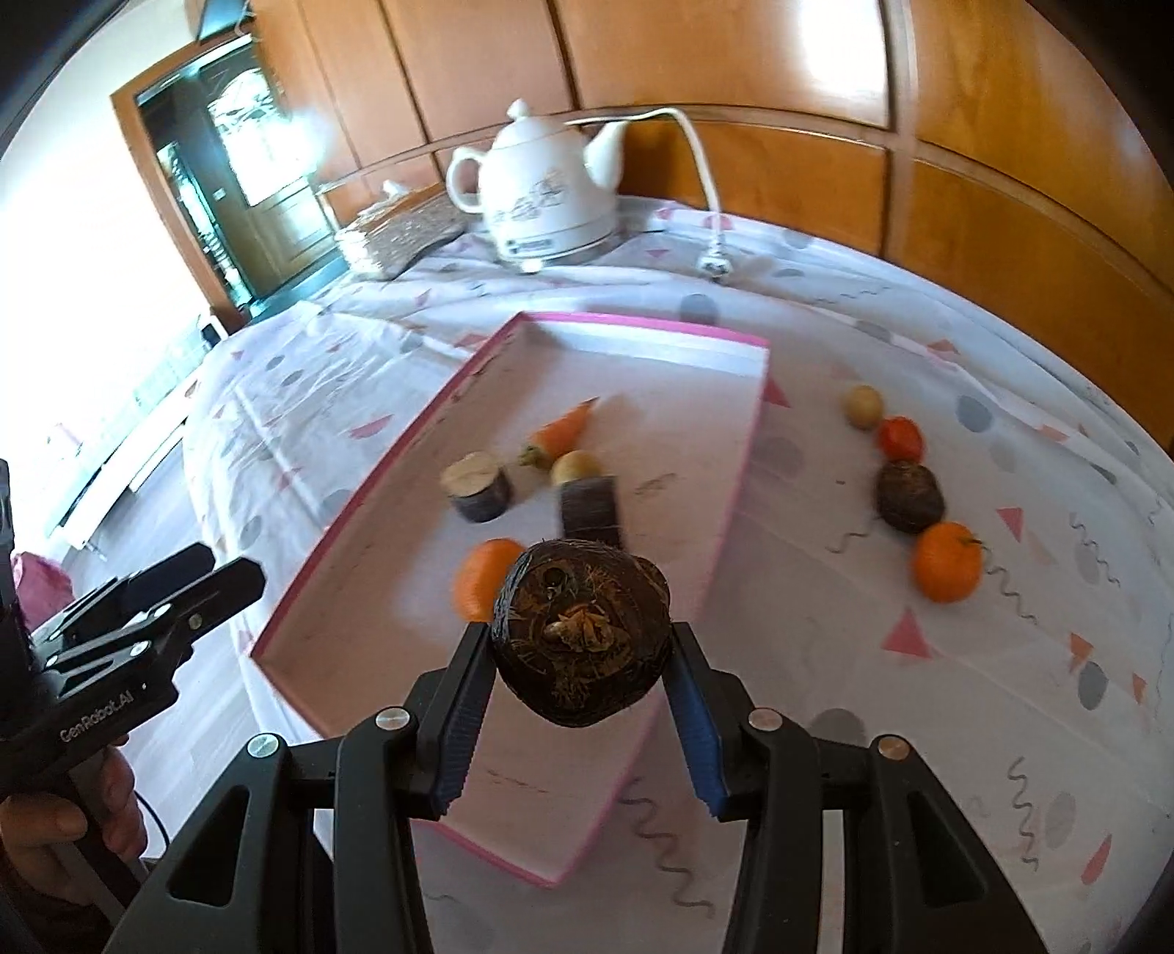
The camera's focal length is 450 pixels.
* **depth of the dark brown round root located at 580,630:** 101 millimeters
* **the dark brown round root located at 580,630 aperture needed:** 44 millimeters
